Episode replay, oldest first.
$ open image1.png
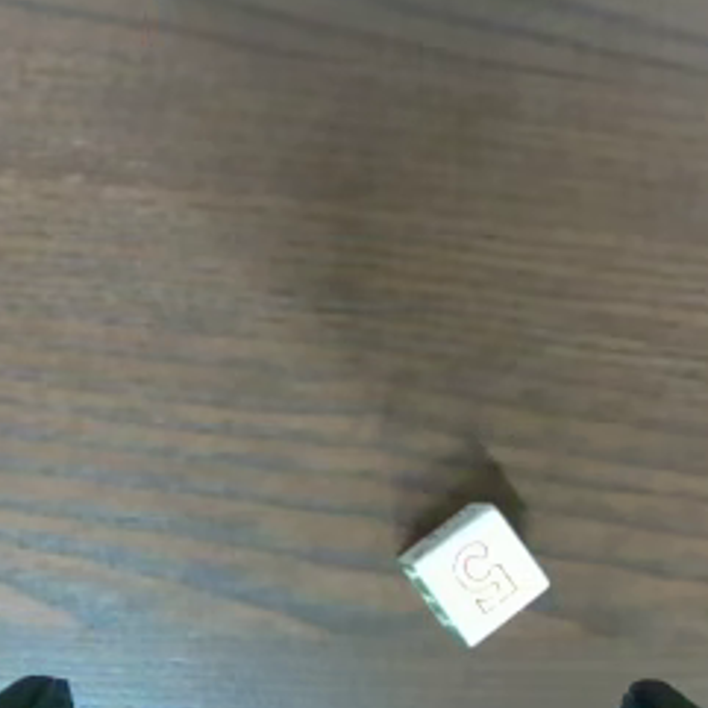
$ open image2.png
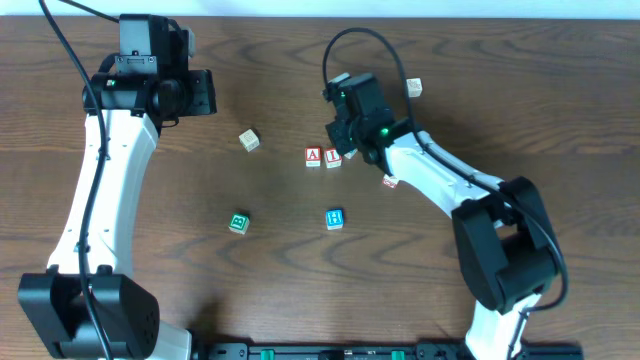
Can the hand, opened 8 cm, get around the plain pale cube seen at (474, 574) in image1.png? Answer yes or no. Yes
